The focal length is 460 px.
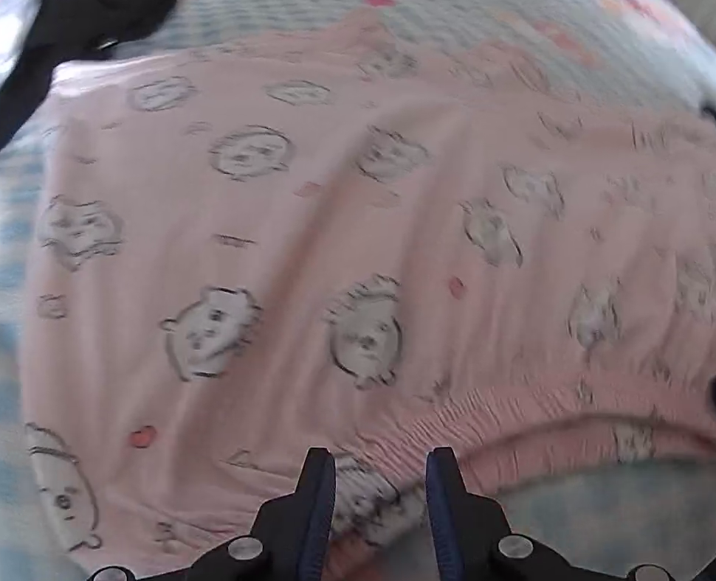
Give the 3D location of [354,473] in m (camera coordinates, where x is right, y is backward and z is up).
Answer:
(-0.001, -0.129, -0.055)

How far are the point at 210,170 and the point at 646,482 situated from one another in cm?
24.0

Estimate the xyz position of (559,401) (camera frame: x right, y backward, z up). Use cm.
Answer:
(7.5, -15.4, -4.0)

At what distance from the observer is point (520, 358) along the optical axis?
0.163 meters

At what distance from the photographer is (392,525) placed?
122mm

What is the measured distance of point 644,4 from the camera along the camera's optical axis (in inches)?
23.61

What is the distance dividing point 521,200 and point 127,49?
1.068ft

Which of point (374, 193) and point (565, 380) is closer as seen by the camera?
point (565, 380)

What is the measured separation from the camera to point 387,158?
0.760 ft

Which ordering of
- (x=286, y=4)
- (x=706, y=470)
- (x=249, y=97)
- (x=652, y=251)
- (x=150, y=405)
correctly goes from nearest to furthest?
(x=150, y=405)
(x=706, y=470)
(x=652, y=251)
(x=249, y=97)
(x=286, y=4)

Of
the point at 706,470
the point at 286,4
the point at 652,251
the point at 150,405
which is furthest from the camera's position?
the point at 286,4

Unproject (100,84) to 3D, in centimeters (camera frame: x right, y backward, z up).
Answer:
(-17.5, -25.4, 14.6)

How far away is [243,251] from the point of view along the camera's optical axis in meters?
0.178

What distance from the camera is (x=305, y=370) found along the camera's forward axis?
0.149m

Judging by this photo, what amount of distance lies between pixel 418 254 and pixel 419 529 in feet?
0.348

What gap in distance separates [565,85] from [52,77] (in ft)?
1.425

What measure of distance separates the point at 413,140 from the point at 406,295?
11.7 cm

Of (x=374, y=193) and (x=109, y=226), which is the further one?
(x=374, y=193)

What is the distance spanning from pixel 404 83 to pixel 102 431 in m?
0.283

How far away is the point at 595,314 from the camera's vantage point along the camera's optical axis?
18.3 cm

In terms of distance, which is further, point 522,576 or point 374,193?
point 374,193

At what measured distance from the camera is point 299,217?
194mm

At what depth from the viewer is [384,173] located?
8.71 inches
